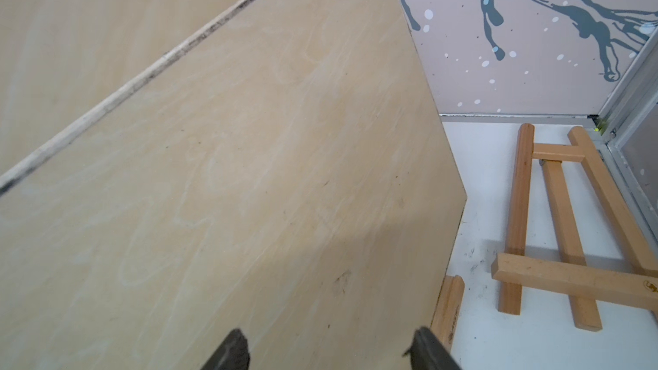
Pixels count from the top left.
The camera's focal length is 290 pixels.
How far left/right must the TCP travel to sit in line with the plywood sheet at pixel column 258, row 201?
left: 35 millimeters
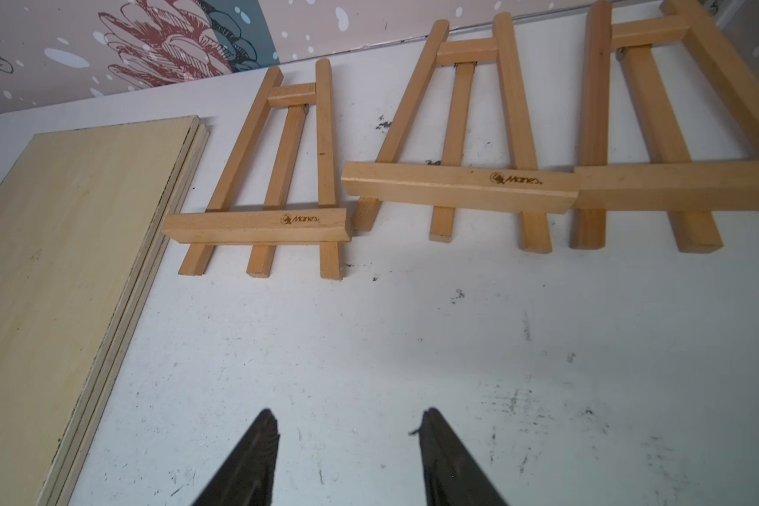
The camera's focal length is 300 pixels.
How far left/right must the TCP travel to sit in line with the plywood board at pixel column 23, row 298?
left: 362 millimeters
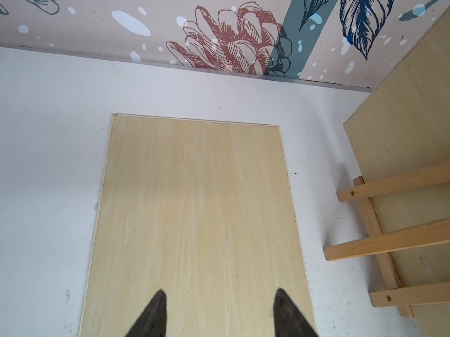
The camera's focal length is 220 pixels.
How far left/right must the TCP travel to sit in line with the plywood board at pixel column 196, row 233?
left: 32 millimeters
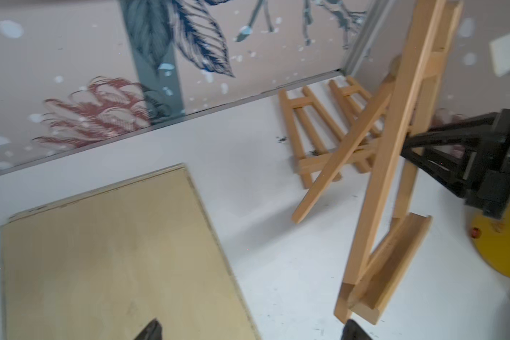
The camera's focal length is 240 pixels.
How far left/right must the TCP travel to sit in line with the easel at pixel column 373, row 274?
right: 126 millimeters
